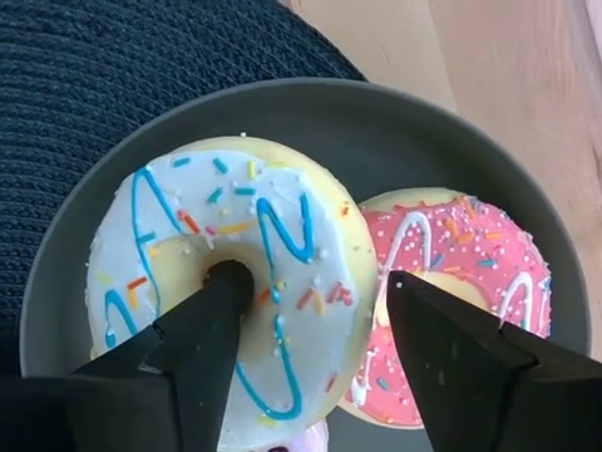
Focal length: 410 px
Give the distance from the end effector fingertips to the white donut at (314,266). Use centimetres.
Around 1.4 centimeters.
Tell me if the grey plate at (73,251) is further right than the fingers. Reply YES or NO.
NO.
how far till the fingertips are even with the grey plate at (73,251)
Use centimetres.
Around 3.7 centimeters.
